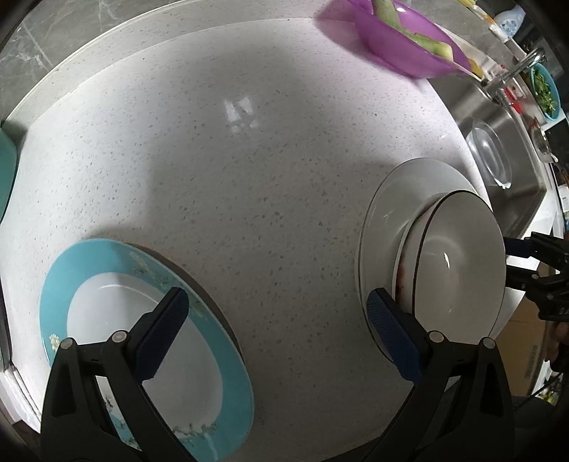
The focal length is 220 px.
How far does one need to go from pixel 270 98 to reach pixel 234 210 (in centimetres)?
10.4

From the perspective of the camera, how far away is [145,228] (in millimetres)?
139

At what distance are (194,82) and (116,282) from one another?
183 mm

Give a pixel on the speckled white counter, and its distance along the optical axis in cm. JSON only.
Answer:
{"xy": [231, 178], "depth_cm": 15.1}

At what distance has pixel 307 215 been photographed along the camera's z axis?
0.502 feet

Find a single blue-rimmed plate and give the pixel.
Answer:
(57, 284)

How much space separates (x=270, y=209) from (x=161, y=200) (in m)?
0.079

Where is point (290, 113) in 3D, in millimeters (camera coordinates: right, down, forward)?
(9, -96, 165)

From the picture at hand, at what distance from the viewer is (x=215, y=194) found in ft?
0.486

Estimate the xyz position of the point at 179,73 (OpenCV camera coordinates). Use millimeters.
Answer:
(-99, -156, 162)

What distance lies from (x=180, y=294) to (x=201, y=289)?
4.1 centimetres

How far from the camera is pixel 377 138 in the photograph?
172 mm

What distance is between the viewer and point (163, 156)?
14.8cm

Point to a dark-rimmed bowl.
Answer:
[459, 256]

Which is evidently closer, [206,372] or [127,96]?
[206,372]

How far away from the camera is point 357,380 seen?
0.138 metres

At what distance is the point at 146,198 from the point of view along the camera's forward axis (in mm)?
142

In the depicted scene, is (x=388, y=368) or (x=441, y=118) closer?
(x=388, y=368)

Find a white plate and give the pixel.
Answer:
[395,199]

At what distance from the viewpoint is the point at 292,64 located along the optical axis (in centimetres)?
17.6

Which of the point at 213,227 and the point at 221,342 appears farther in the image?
the point at 213,227
